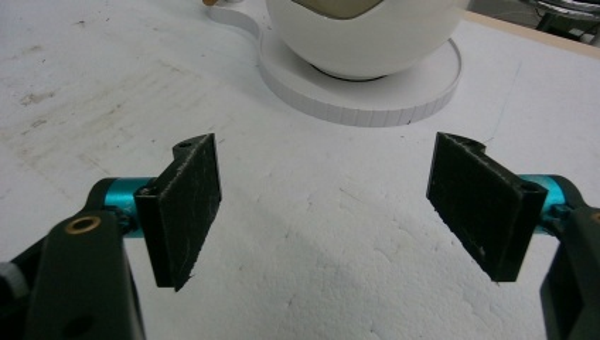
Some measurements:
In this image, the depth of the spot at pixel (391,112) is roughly 20.8 cm.
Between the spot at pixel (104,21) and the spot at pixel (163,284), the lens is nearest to the spot at pixel (163,284).
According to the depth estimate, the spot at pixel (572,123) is 22.1 cm from the camera.
